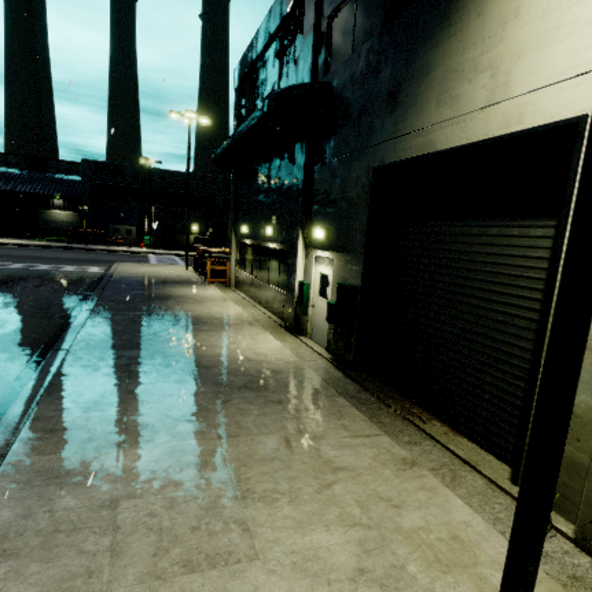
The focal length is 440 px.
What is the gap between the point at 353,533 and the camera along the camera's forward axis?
4.22 metres

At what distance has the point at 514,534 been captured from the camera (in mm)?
3149

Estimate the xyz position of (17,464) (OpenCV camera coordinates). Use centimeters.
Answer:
(-325, 200, 526)

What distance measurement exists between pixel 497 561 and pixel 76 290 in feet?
67.0

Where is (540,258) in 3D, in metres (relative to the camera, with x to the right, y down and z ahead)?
(3.25, -0.48, 5.66)

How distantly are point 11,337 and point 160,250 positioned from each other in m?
42.3

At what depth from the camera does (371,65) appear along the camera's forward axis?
9849 millimetres

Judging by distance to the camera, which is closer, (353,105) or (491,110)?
(491,110)

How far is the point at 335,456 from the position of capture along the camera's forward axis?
5810mm

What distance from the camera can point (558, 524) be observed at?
4.63m

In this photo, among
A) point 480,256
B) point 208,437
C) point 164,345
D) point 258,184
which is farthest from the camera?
point 258,184

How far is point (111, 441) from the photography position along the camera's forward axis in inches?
234

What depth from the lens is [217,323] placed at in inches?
556

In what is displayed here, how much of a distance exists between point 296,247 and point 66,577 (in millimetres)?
11013

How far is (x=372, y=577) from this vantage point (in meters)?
3.64

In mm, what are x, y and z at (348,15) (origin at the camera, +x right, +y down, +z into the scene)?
(1344, -6842, 11413)

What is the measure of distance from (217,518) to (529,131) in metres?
5.88

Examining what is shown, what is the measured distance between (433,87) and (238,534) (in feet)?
24.3

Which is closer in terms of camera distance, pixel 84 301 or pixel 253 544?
pixel 253 544

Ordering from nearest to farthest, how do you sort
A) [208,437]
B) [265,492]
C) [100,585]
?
[100,585]
[265,492]
[208,437]

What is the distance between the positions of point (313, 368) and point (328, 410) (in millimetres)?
2903

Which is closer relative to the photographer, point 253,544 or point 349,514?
point 253,544

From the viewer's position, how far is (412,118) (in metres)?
8.20
